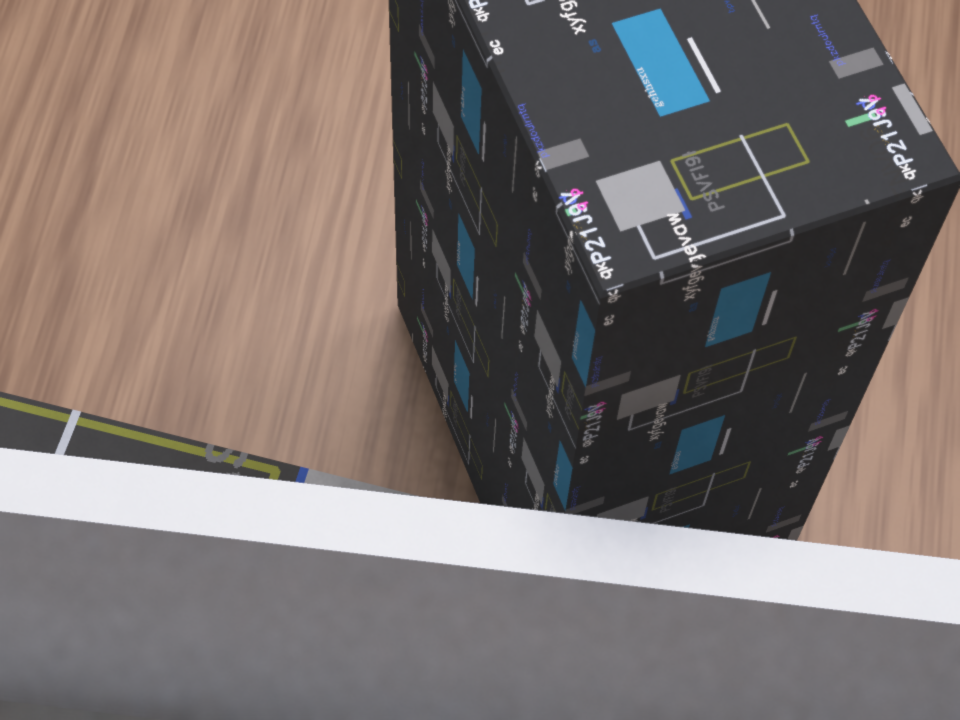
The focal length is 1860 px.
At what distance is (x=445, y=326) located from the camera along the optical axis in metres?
0.424

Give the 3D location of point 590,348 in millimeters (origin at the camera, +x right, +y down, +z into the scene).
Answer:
(18, -2, 305)

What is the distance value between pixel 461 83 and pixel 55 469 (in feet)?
0.324

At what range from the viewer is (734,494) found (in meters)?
0.393

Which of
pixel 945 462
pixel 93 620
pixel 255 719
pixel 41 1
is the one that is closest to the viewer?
pixel 93 620

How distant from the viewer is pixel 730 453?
37.0 cm

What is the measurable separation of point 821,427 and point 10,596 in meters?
0.164

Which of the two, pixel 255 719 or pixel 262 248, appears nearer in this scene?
pixel 255 719

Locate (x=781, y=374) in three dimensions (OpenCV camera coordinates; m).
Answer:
(0.056, 0.003, 0.345)

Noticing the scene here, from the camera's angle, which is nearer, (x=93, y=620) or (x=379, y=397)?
(x=93, y=620)

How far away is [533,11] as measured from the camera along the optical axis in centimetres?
31.4

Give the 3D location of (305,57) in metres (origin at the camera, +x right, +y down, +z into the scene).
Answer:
(-0.048, -0.084, 0.517)

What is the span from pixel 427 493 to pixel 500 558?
5.44 inches

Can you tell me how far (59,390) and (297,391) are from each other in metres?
0.059

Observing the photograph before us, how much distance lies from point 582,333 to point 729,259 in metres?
0.028

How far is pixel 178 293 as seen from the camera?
48.1cm

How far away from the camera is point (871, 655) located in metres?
0.334

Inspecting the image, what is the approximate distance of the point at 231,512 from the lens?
0.322 meters

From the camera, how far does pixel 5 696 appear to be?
0.422m

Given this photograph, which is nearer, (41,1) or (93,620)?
(93,620)

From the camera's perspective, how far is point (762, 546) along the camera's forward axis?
1.056ft

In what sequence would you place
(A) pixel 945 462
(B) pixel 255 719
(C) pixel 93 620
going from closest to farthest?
(C) pixel 93 620 → (B) pixel 255 719 → (A) pixel 945 462

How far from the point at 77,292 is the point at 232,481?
0.562 feet
